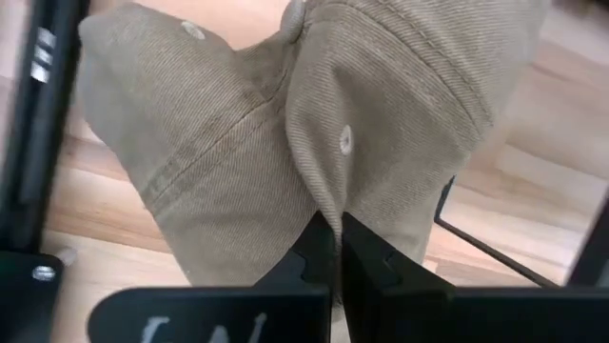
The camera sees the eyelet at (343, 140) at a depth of 10.8 cm.
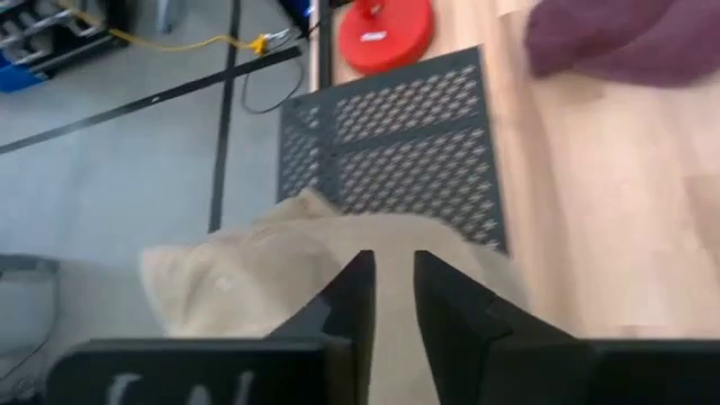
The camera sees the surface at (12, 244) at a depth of 222.9 cm.
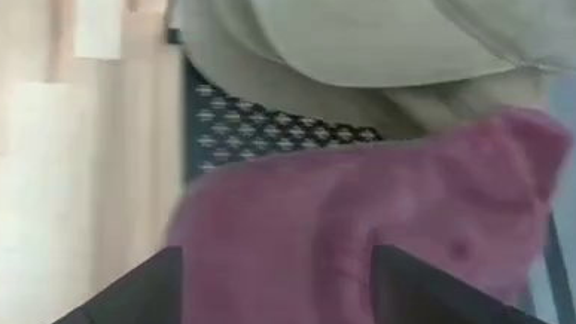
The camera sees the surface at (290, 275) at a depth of 21.8 cm.
